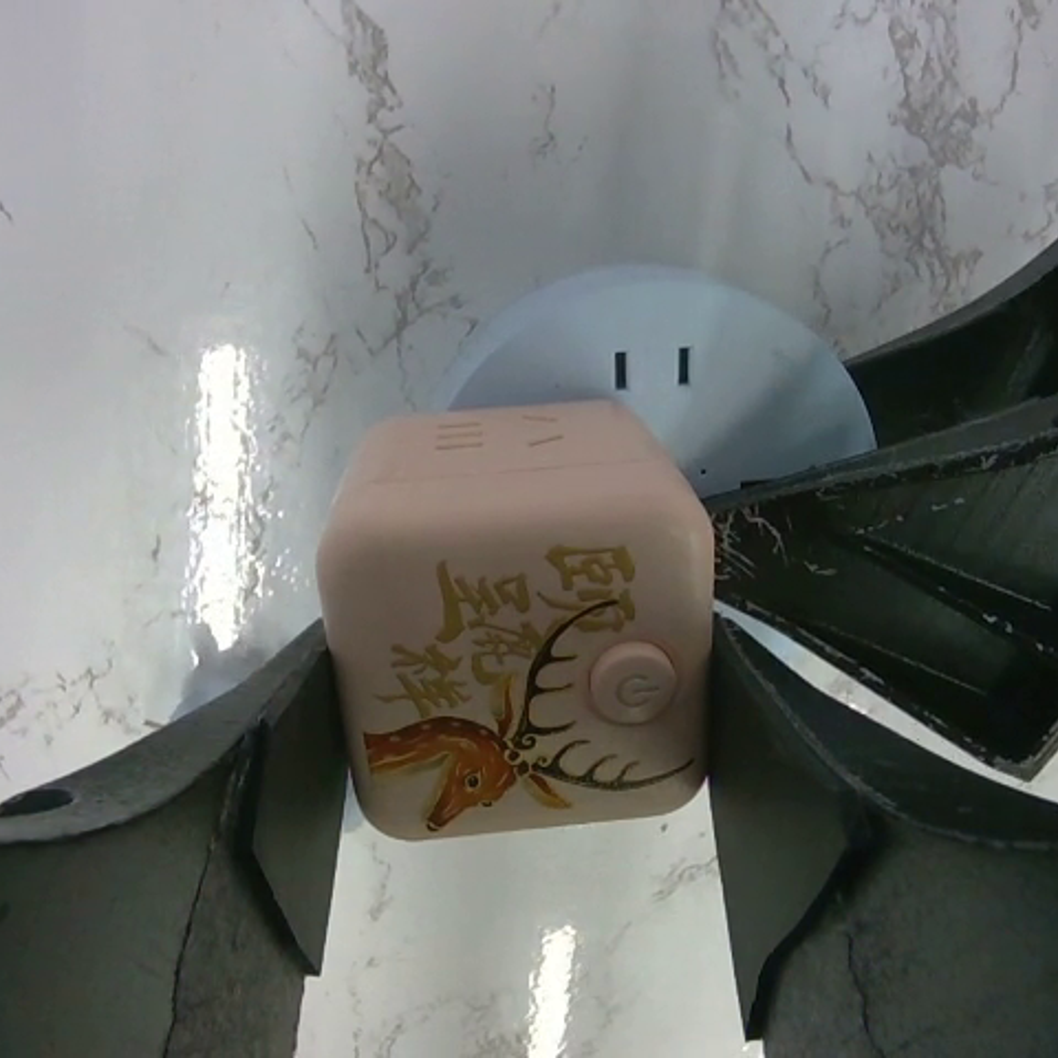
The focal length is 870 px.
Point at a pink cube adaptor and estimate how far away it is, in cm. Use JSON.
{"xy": [505, 618], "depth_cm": 12.1}
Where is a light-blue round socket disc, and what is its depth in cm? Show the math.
Location: (660, 353)
Endpoints: (496, 318), (874, 440)
Apparent size = sqrt((874 - 496)^2 + (440 - 318)^2) = 397 px
Actual size: about 8.2 cm
Distance = focal length * actual size / apparent size = 870 * 8.2 / 397 = 18.0 cm
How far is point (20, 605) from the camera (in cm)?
23.2
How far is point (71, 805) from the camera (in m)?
0.072
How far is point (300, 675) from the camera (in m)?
0.115
